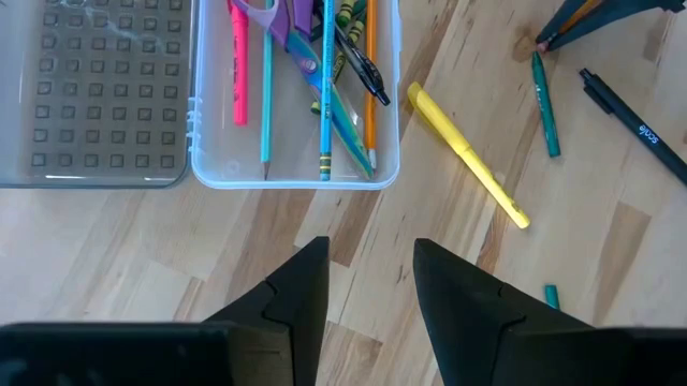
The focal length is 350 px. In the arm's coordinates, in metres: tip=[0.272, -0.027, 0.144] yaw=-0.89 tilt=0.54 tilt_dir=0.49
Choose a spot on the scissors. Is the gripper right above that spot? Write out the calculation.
Scissors: pixel (271, 17)
Going straight down, the gripper lands at: (337, 257)
Gap right in the picture ≈ -0.050 m
Gap up in the picture ≈ 0.165 m
Picture right, in the arm's axes = (cos(yaw), sin(yaw)) = (cos(-0.89), sin(-0.89)) = (0.629, -0.777)
Picture up, in the arm's axes = (-sin(yaw), cos(yaw)) = (0.777, 0.629)
Move = gap right * picture right + gap up * picture up = -0.050 * (0.629, -0.777) + 0.165 * (0.777, 0.629) = (0.097, 0.143) m
New position = tip + move = (0.272, -0.027) + (0.097, 0.143) = (0.369, 0.116) m
Distance to move = sqrt(0.097^2 + 0.143^2) = 0.173 m
Lined up (within 0.02 m)? 0.173 >= 0.02, so no
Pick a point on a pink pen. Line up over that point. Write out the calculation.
Pink pen: pixel (239, 19)
Going straight down, the gripper lands at: (337, 257)
Gap right in the picture ≈ -0.073 m
Gap up in the picture ≈ 0.171 m
Picture right, in the arm's axes = (cos(yaw), sin(yaw)) = (cos(-0.89), sin(-0.89)) = (0.629, -0.777)
Picture up, in the arm's axes = (-sin(yaw), cos(yaw)) = (0.777, 0.629)
Move = gap right * picture right + gap up * picture up = -0.073 * (0.629, -0.777) + 0.171 * (0.777, 0.629) = (0.087, 0.164) m
New position = tip + move = (0.272, -0.027) + (0.087, 0.164) = (0.359, 0.137) m
Distance to move = sqrt(0.087^2 + 0.164^2) = 0.186 m
Already lined up (within 0.02 m)? 0.186 >= 0.02, so no
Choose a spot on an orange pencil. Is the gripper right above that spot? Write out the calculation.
Orange pencil: pixel (370, 33)
Going straight down, the gripper lands at: (337, 257)
Gap right in the picture ≈ 0.022 m
Gap up in the picture ≈ 0.162 m
Picture right, in the arm's axes = (cos(yaw), sin(yaw)) = (cos(-0.89), sin(-0.89)) = (0.629, -0.777)
Picture up, in the arm's axes = (-sin(yaw), cos(yaw)) = (0.777, 0.629)
Move = gap right * picture right + gap up * picture up = 0.022 * (0.629, -0.777) + 0.162 * (0.777, 0.629) = (0.140, 0.085) m
New position = tip + move = (0.272, -0.027) + (0.140, 0.085) = (0.412, 0.058) m
Distance to move = sqrt(0.140^2 + 0.085^2) = 0.164 m
Lined up (within 0.02 m)? 0.164 >= 0.02, so no
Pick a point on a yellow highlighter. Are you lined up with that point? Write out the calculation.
Yellow highlighter: pixel (425, 106)
Going straight down, the gripper lands at: (337, 257)
Gap right in the picture ≈ 0.064 m
Gap up in the picture ≈ 0.110 m
Picture right, in the arm's axes = (cos(yaw), sin(yaw)) = (cos(-0.89), sin(-0.89)) = (0.629, -0.777)
Picture up, in the arm's axes = (-sin(yaw), cos(yaw)) = (0.777, 0.629)
Move = gap right * picture right + gap up * picture up = 0.064 * (0.629, -0.777) + 0.110 * (0.777, 0.629) = (0.126, 0.019) m
New position = tip + move = (0.272, -0.027) + (0.126, 0.019) = (0.398, -0.008) m
Distance to move = sqrt(0.126^2 + 0.019^2) = 0.127 m
Lined up (within 0.02 m)? 0.127 >= 0.02, so no
